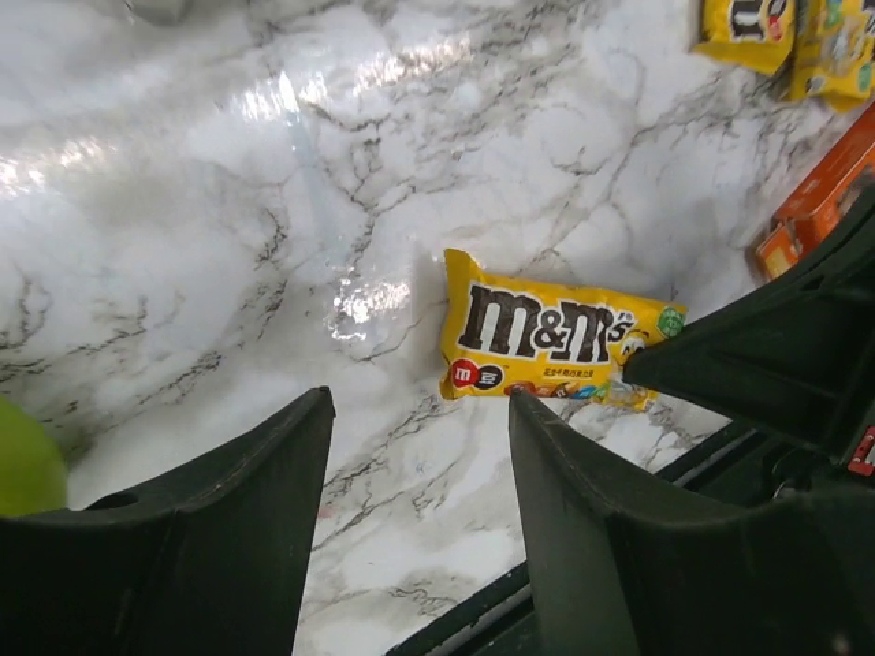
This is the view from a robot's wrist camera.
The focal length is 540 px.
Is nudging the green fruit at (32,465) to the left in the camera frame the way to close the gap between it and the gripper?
no

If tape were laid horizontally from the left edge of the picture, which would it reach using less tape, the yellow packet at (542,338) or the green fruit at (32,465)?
the green fruit

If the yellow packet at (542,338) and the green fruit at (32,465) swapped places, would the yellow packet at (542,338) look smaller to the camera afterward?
no

